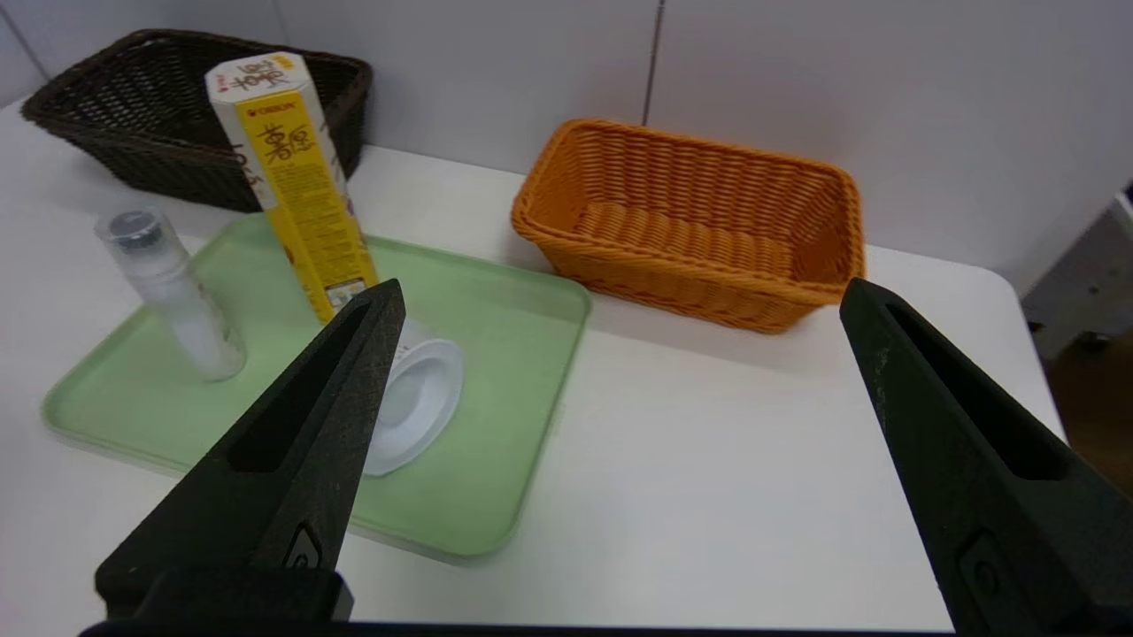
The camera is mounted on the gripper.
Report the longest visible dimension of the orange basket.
28.9 cm.
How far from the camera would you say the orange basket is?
48.9 cm.
